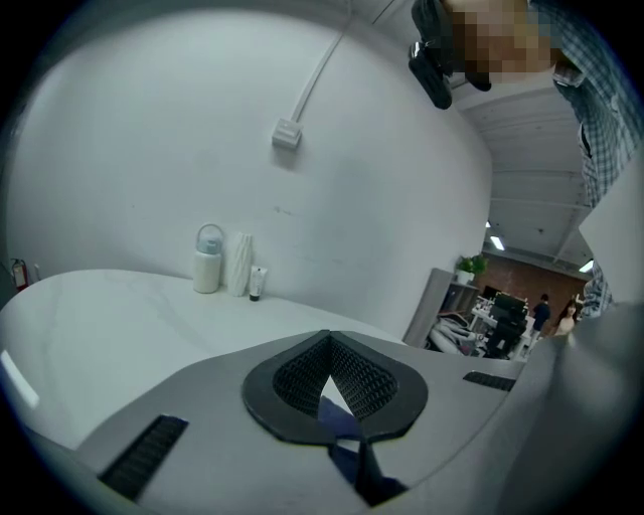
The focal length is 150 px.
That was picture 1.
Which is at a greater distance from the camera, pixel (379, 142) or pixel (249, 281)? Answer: The more distant is pixel (379, 142).
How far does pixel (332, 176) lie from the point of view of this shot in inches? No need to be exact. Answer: About 21 in.
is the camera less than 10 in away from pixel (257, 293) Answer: nope
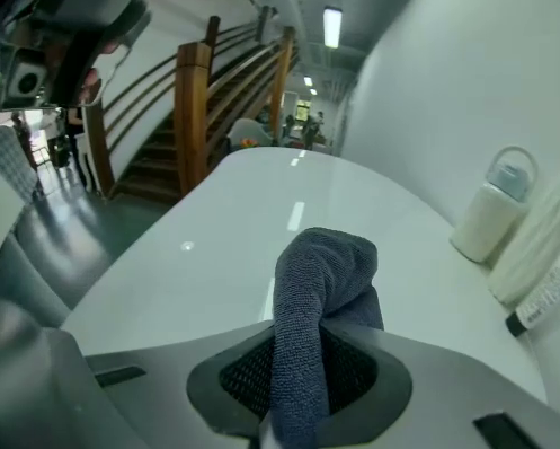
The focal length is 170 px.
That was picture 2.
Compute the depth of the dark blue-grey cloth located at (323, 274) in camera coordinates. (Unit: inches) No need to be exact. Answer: I'd say 4 in.
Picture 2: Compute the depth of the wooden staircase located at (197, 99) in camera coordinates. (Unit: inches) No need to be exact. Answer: The wooden staircase located at (197, 99) sits about 37 in away.
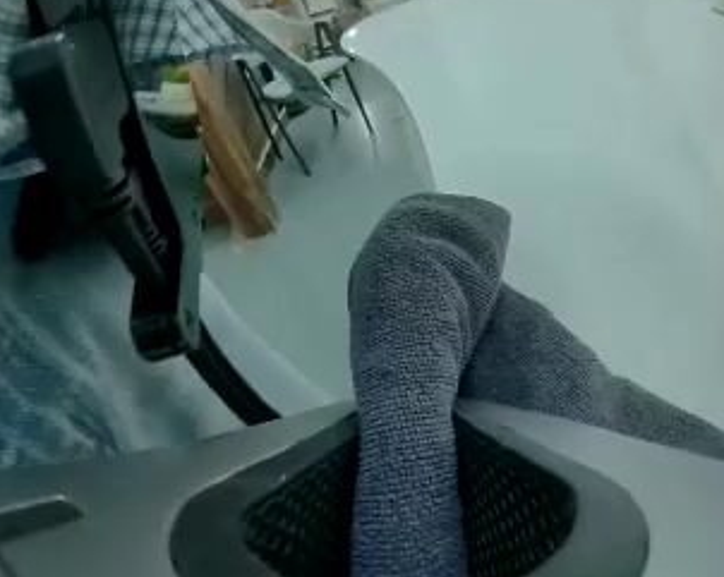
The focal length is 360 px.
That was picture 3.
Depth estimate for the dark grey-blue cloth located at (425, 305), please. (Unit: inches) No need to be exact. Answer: That's 4 in.
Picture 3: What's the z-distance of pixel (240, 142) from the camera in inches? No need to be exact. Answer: 53 in or so.
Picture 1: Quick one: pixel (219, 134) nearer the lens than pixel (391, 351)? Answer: nope
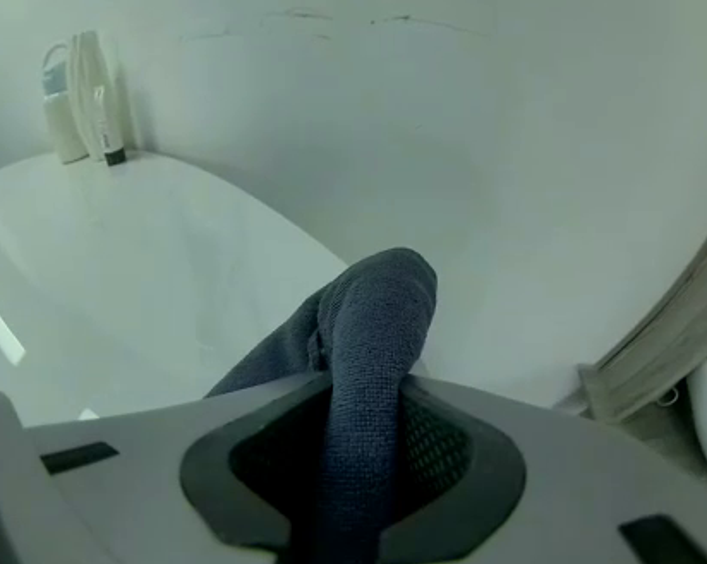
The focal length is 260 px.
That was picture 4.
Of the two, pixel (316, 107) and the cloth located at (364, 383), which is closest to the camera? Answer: The cloth located at (364, 383) is the nearer one.
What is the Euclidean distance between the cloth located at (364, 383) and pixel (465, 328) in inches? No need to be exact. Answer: That's roughly 17 in.
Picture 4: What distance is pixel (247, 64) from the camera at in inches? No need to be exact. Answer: Somewhere near 9 in.
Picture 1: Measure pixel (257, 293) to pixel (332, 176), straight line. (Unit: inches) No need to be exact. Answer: Around 20 in, point to point.
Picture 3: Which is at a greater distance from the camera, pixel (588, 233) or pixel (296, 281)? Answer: The farther one is pixel (296, 281).
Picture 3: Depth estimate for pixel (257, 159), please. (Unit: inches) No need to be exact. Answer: It's roughly 69 in from the lens.
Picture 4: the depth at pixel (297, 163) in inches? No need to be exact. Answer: Somewhere near 12 in.
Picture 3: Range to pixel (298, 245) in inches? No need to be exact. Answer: It's 59 in away.
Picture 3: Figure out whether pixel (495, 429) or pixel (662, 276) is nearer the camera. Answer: Pixel (495, 429), it seems.
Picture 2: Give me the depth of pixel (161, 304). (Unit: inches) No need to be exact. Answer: About 5 in from the camera.
